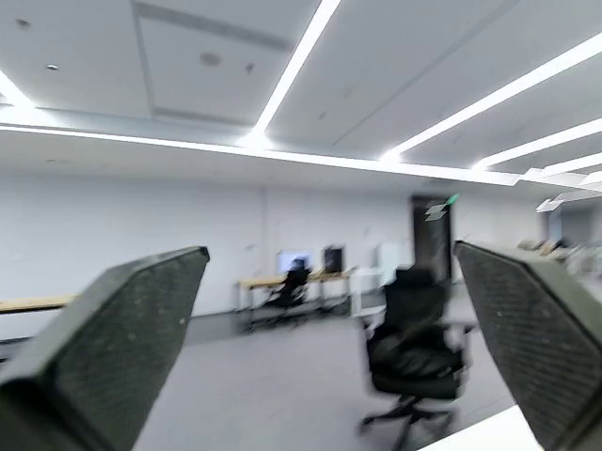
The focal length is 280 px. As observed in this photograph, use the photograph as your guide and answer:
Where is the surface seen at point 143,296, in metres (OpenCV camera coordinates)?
(-0.037, 0.012, 0.062)

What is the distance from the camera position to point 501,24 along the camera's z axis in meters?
1.914

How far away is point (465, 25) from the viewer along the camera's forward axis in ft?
6.335

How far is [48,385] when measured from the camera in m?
0.043

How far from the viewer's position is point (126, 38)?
1840mm

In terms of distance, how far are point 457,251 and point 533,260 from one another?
0.026 meters

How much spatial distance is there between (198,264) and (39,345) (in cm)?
4.3

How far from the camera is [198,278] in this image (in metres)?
0.086

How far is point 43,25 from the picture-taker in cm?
165.4

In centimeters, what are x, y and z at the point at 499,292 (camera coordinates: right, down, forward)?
(4.5, 1.3, 6.9)

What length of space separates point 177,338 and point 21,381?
0.115 ft

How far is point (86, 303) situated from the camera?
0.054m

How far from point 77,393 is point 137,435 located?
0.072 ft

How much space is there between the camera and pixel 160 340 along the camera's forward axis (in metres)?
0.067

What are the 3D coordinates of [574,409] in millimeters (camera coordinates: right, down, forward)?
(50, 32, 53)

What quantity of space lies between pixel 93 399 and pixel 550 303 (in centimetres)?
8.8

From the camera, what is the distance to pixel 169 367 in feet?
0.238

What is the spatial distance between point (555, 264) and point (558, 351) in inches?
0.72
